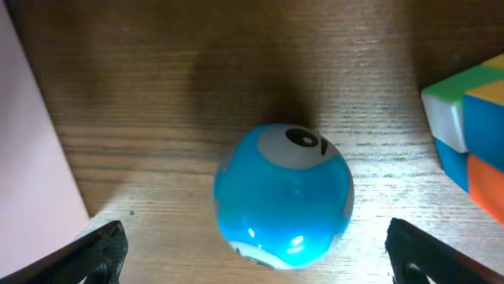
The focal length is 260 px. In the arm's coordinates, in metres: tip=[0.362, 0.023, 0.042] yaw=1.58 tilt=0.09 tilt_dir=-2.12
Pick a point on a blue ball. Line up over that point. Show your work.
Blue ball: pixel (284, 184)
Spot straight below the gripper: (249, 235)
Gap right in the image: about 0.012 m
Gap up in the image: about 0.021 m
Image right, in the arm's axes = (cos(yaw), sin(yaw)) = (cos(1.58), sin(1.58)) = (-0.009, 1.000)
Image up, in the arm's axes = (-sin(yaw), cos(yaw)) = (-1.000, -0.009)
Move = gap right * image right + gap up * image up = 0.012 * (-0.009, 1.000) + 0.021 * (-1.000, -0.009) = (-0.021, 0.012) m
Goal = tip + move = (0.362, 0.023) + (-0.021, 0.012) = (0.341, 0.035) m
Distance to move = sqrt((-0.021)^2 + 0.012^2) = 0.024 m
Lined up before the move (within 0.02 m)? 0.024 >= 0.02, so no
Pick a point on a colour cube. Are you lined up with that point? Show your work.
Colour cube: pixel (462, 99)
Spot straight below the gripper: (249, 235)
Gap right in the image: about 0.077 m
Gap up in the image: about 0.047 m
Image right, in the arm's axes = (cos(yaw), sin(yaw)) = (cos(1.58), sin(1.58)) = (-0.009, 1.000)
Image up, in the arm's axes = (-sin(yaw), cos(yaw)) = (-1.000, -0.009)
Move = gap right * image right + gap up * image up = 0.077 * (-0.009, 1.000) + 0.047 * (-1.000, -0.009) = (-0.048, 0.077) m
Goal = tip + move = (0.362, 0.023) + (-0.048, 0.077) = (0.314, 0.100) m
Distance to move = sqrt((-0.048)^2 + 0.077^2) = 0.091 m
Lined up (within 0.02 m)? 0.091 >= 0.02, so no
